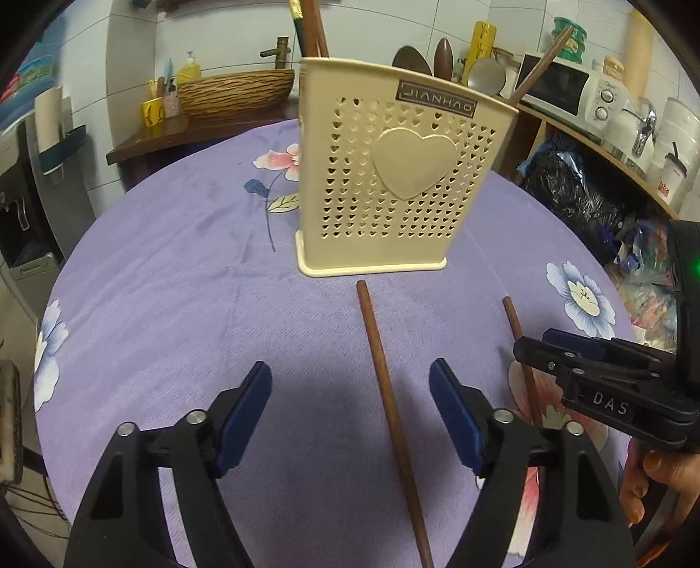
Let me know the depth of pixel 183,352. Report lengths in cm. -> 14.3
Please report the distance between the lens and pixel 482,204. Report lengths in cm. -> 34.0
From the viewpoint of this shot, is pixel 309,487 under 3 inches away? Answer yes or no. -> no
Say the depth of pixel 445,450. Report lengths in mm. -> 128
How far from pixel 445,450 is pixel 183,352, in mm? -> 169
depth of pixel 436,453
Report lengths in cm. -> 12.7
